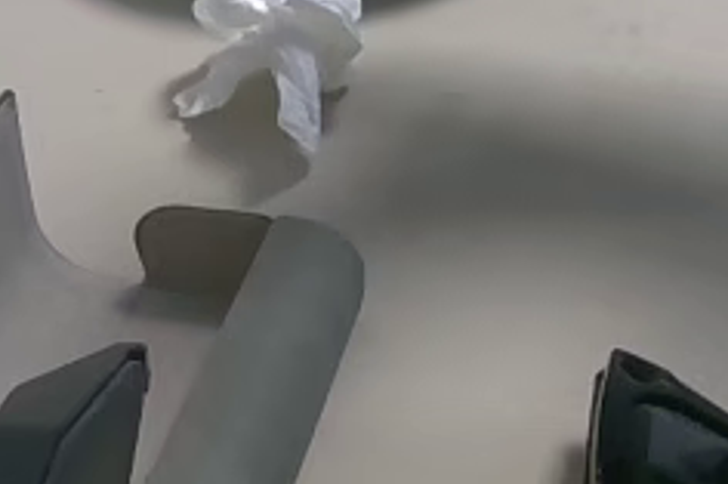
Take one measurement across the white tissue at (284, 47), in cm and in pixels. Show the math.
Actual span ~ 4.6 cm
Edge pixels: (199, 21), (346, 67)
Span in the image = sqrt((346 - 199)**2 + (67 - 21)**2) = 154 px
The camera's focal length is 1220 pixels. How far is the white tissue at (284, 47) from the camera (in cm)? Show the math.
Depth = focal length * actual span / span in the image = 1220 * 4.6 / 154 = 36.4 cm
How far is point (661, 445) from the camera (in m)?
0.256
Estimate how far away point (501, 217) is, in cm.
33.8
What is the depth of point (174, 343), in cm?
30.3
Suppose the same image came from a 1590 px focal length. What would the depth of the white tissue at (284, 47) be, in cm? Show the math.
Depth = focal length * actual span / span in the image = 1590 * 4.6 / 154 = 47.5 cm
